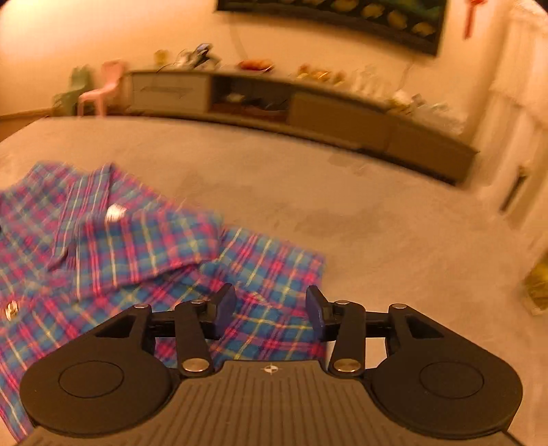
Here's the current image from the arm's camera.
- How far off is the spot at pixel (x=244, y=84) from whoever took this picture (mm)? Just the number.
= 1440
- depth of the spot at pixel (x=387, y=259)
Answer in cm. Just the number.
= 28.0
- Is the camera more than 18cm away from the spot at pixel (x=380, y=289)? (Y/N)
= Y
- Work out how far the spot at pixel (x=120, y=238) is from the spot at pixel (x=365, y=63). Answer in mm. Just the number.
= 1756
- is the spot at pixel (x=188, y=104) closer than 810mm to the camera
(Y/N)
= N
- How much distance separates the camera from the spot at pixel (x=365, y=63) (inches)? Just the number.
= 53.6
